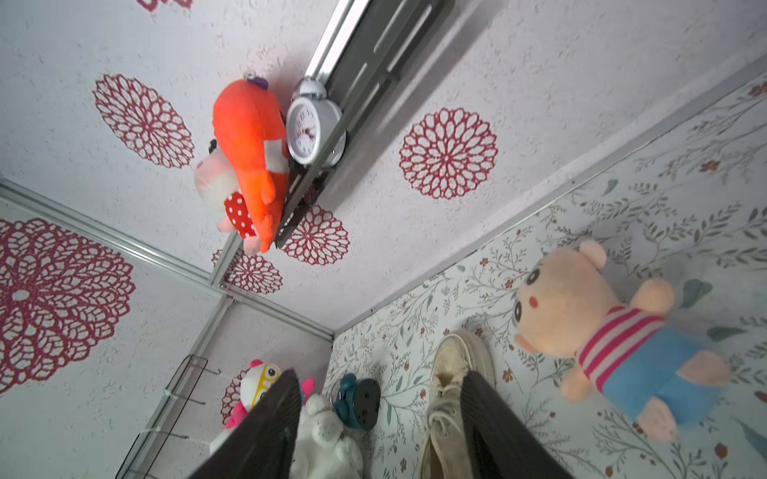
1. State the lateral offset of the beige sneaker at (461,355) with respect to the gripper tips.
120 mm to the right
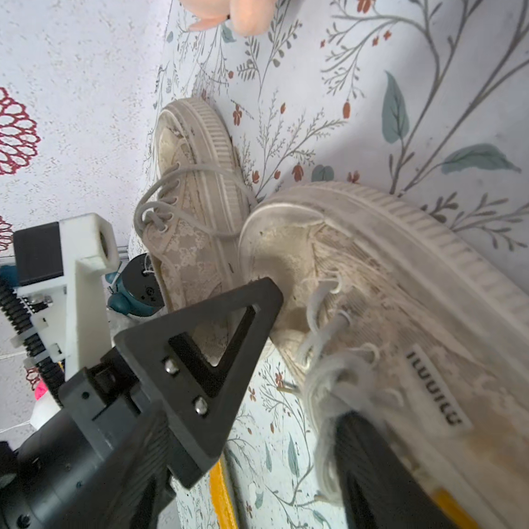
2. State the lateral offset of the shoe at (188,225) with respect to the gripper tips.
53 mm to the left
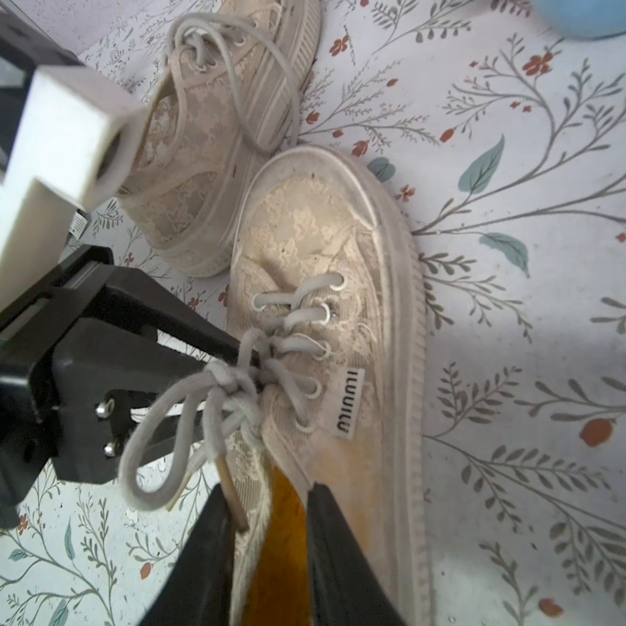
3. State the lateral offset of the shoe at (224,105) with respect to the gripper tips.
33 mm to the left
